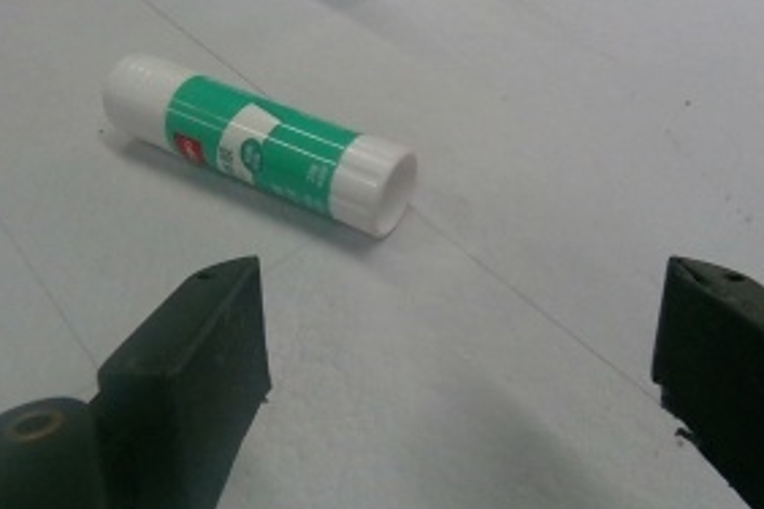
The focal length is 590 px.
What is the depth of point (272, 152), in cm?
15.9
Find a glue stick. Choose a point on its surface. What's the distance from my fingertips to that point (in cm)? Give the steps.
Where the fingertips would meet: pixel (454, 296), depth: about 11.2 cm
Glue stick: pixel (331, 169), depth: about 15.4 cm
Forward = object depth - fingertip depth = 15.4 - 11.2 = 4.2 cm
Right of the fingertips: about -2.9 cm
Down from the fingertips: about -3.1 cm
Straight-line distance = sqrt(forward^2 + right^2 + down^2) = sqrt(4.2^2 + (-2.9)^2 + (-3.1)^2) = 6.0 cm
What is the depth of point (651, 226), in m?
0.174
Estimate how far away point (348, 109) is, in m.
0.205
